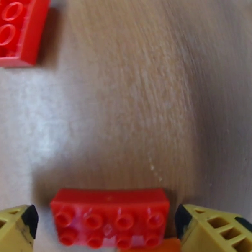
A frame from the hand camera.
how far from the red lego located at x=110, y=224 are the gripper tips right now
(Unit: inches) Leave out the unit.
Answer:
0.3
